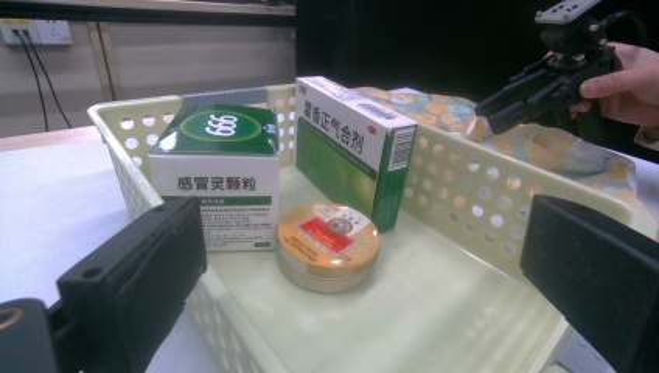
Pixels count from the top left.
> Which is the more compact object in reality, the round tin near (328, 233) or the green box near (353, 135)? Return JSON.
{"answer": "round tin"}
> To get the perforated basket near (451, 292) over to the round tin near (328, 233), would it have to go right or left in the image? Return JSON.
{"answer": "left"}
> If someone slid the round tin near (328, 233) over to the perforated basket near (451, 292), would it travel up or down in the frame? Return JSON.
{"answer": "down"}
